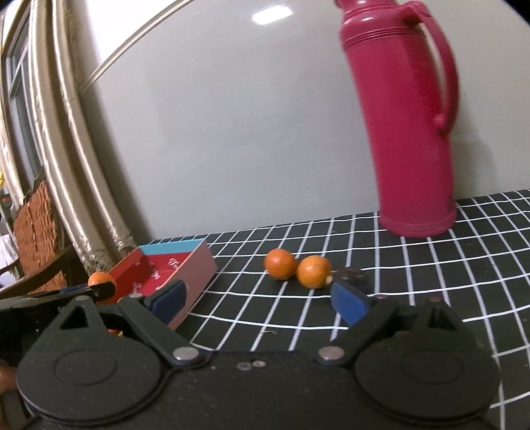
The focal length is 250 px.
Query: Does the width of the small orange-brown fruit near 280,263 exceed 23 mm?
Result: yes
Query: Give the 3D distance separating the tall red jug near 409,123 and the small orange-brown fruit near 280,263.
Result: The distance separating the tall red jug near 409,123 and the small orange-brown fruit near 280,263 is roughly 241 mm.
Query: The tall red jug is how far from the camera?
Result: Along the camera's viewing axis, the tall red jug is 239 mm out.
